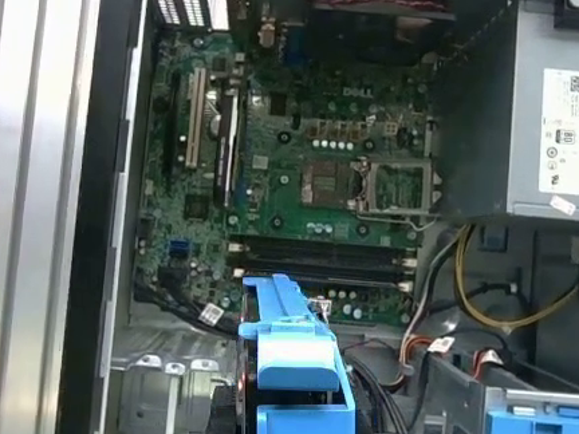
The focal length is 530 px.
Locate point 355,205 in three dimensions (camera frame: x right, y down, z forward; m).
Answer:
(0.057, -0.010, 0.468)

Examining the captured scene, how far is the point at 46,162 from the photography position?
1.541ft

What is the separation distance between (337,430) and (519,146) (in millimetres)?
270

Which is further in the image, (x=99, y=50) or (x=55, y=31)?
(x=55, y=31)

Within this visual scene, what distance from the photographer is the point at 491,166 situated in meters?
0.361

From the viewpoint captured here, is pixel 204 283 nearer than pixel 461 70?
No

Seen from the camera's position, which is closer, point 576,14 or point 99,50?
point 99,50

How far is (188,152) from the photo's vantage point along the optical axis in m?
0.445

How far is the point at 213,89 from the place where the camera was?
1.514 feet

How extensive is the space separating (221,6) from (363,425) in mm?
365

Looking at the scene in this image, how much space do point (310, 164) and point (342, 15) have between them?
152 millimetres

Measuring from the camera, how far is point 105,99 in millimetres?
302

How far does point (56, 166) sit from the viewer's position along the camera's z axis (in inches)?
18.51

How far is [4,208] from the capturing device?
46.5 cm

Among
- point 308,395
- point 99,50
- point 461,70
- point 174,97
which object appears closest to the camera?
point 308,395

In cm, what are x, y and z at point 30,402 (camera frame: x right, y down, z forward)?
(-23.2, 16.6, 46.0)

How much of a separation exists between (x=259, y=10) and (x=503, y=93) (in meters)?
0.191

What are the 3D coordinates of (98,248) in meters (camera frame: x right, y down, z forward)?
(-0.110, 0.018, 0.299)

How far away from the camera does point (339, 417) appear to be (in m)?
0.120

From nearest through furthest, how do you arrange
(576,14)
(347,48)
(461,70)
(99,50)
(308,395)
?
(308,395), (99,50), (576,14), (347,48), (461,70)

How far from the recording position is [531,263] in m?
0.490

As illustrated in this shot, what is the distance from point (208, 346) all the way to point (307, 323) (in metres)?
0.246

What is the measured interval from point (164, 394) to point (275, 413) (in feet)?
1.236
